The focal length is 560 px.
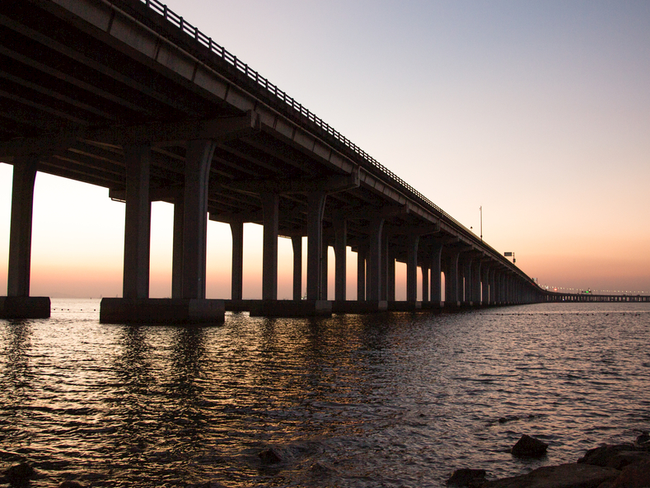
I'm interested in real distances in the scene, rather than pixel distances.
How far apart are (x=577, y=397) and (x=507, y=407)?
2597mm

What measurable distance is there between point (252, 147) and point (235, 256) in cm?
3261

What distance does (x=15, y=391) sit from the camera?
12.6 meters

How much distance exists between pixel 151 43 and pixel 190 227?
13.2m

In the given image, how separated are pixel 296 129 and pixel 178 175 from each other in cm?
1625

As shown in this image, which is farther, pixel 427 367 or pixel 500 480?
pixel 427 367

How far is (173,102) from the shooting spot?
35.6 meters

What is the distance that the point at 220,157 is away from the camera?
47782 mm

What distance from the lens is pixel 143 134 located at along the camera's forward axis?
3841cm

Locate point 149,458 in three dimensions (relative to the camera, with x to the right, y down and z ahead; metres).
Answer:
(-2.34, 2.87, 7.52)

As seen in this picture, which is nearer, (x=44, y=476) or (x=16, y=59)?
(x=44, y=476)

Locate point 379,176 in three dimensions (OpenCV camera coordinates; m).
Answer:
(6.15, -7.55, 62.91)

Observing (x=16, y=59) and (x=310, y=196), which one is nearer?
(x=16, y=59)

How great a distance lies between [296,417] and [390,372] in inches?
274

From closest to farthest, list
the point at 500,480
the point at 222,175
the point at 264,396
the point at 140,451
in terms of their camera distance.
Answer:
the point at 500,480 → the point at 140,451 → the point at 264,396 → the point at 222,175

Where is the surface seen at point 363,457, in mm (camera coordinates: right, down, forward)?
(542, 2980, 7723)

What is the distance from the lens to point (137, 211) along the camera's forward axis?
127 feet

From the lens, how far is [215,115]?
38048 mm

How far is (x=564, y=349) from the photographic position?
2597 centimetres

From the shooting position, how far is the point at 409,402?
11802mm

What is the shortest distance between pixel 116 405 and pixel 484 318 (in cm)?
5911

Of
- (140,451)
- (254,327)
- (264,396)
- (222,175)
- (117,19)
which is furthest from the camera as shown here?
(222,175)

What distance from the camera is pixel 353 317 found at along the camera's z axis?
58.7 meters
